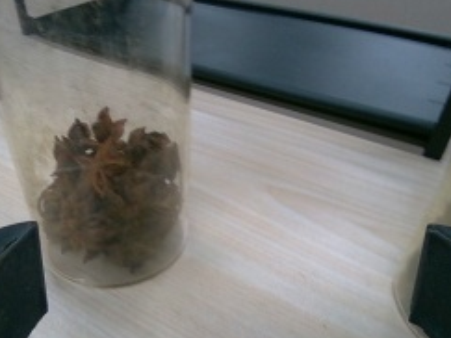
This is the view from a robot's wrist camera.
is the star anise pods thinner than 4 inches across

Yes.

